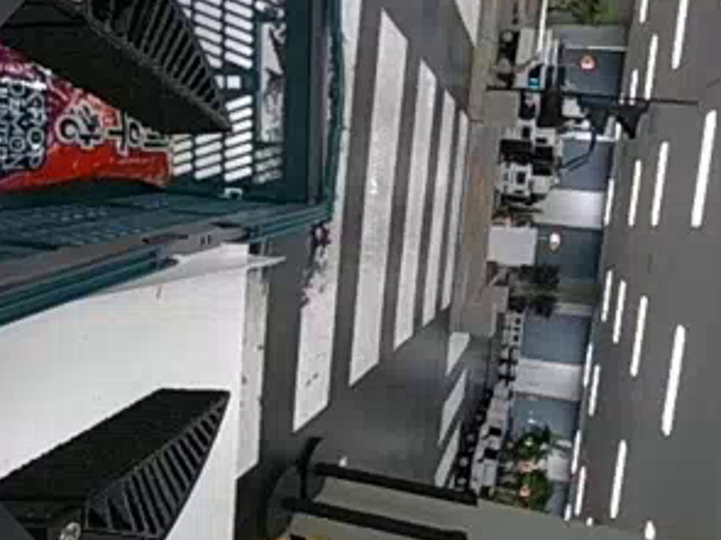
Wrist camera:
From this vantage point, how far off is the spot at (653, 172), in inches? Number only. 320.6
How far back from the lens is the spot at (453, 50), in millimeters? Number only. 4930
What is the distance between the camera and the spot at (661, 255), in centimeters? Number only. 699.7
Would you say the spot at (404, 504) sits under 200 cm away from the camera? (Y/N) N
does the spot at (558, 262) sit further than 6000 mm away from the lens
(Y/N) Y
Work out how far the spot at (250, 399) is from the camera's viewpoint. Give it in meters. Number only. 2.194
